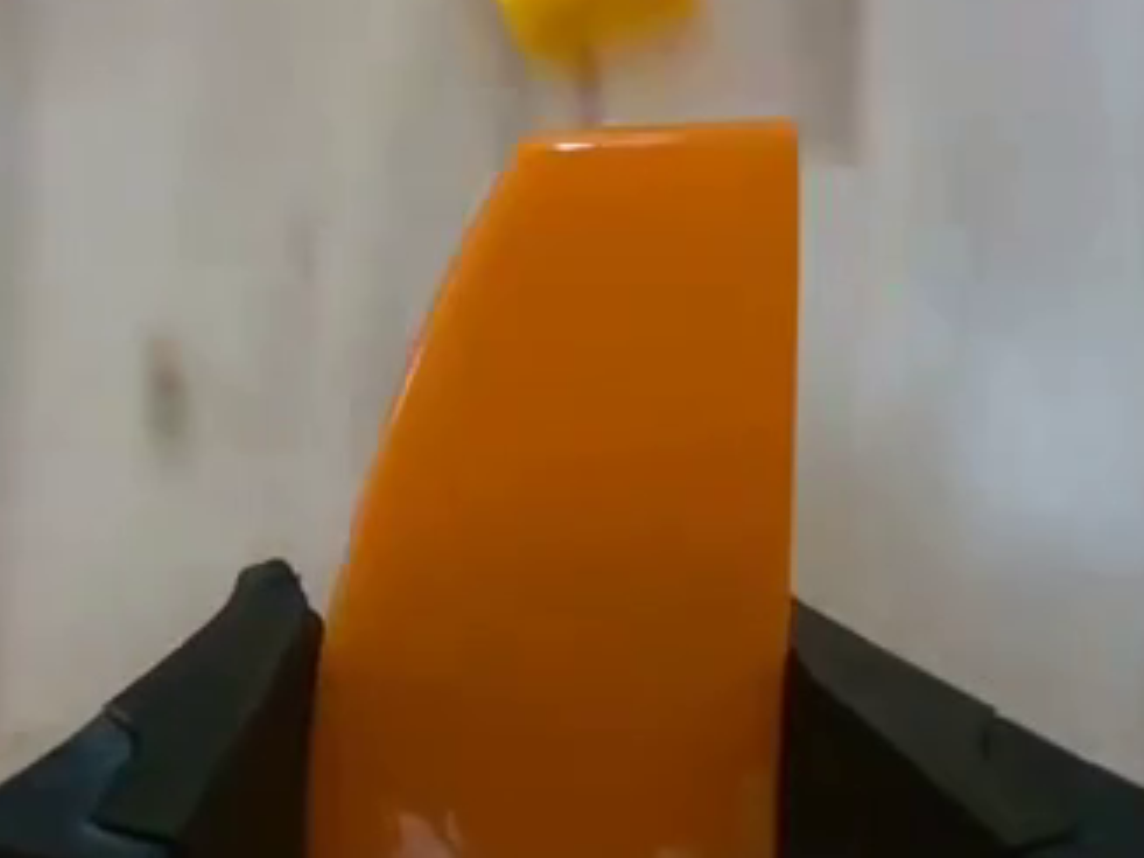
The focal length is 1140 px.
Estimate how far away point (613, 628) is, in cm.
8.4
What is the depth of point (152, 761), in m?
0.07
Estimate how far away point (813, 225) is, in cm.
19.0
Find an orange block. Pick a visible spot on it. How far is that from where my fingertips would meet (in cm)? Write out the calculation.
Where the fingertips would meet: at (520, 619), depth ~ 11.0 cm
Orange block: at (565, 551), depth ~ 8.5 cm
Forward = object depth - fingertip depth = 8.5 - 11.0 = -2.5 cm
Right of the fingertips ~ 0.1 cm
Down from the fingertips ~ -0.9 cm
Distance = sqrt(forward**2 + right**2 + down**2) = sqrt((-2.5)**2 + 0.1**2 + (-0.9)**2) = 2.7 cm
